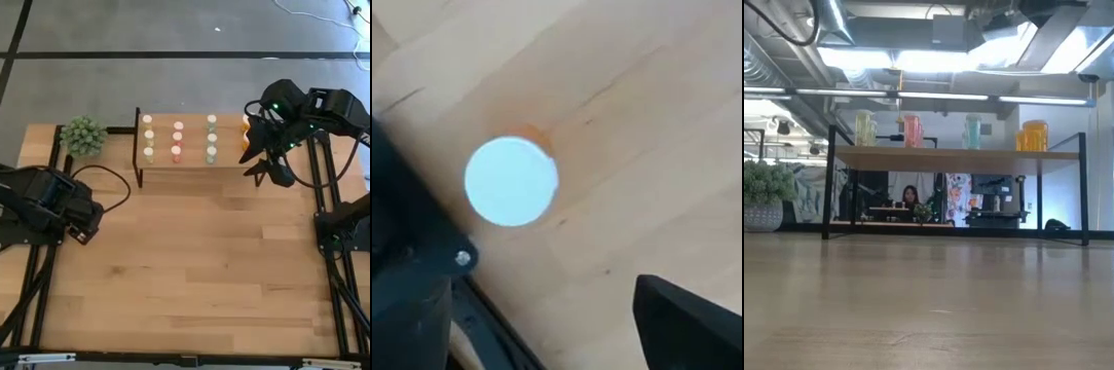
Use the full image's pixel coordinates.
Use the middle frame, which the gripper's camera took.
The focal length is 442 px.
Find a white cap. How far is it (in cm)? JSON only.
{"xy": [511, 181], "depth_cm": 22.3}
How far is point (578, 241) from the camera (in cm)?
29.8
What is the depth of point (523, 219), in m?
0.224
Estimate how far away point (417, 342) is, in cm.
7.7
